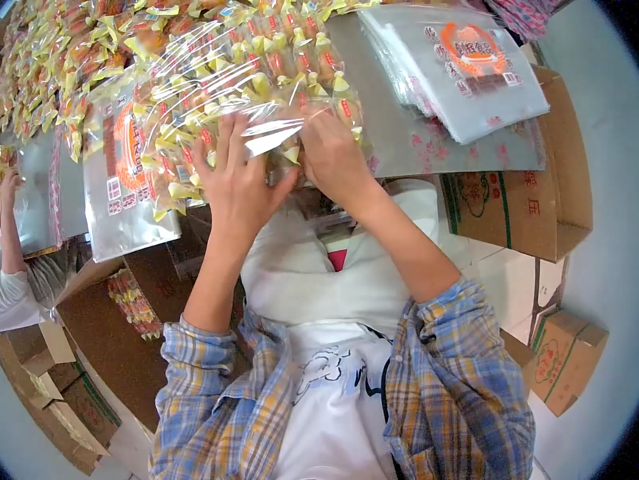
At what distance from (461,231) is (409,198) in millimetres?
665

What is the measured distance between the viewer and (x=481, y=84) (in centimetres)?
33.3

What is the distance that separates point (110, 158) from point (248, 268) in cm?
36.8

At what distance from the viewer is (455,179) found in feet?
3.042

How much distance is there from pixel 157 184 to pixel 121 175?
0.129m

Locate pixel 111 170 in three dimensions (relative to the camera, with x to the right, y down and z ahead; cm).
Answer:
(-39.6, -13.4, 33.1)

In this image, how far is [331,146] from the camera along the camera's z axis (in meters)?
0.271

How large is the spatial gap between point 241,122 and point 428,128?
310 millimetres

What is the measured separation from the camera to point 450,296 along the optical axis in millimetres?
285

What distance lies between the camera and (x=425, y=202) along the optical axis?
463mm

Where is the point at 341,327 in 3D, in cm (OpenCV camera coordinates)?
(4.1, 15.4, 41.4)

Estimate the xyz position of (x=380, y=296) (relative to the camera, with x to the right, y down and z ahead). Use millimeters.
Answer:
(115, 106, 444)

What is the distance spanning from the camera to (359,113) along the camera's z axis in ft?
0.992

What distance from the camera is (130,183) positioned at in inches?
13.34

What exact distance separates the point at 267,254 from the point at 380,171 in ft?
0.832

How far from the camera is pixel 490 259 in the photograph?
106.9 cm

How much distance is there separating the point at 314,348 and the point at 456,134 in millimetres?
430

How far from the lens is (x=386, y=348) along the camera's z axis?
1.111 feet

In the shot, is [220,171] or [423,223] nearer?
[220,171]
